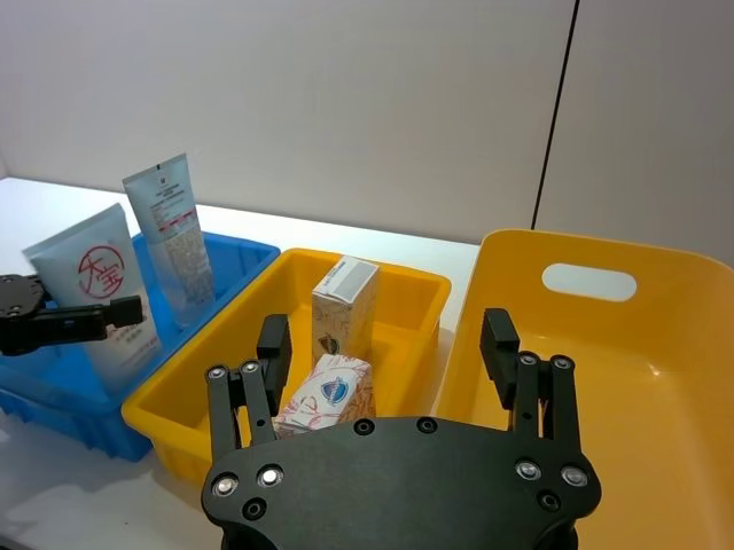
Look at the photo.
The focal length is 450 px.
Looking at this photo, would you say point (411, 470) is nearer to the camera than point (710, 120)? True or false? True.
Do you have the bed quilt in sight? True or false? False.
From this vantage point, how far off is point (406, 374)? 339 millimetres.
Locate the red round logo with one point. (101, 276)
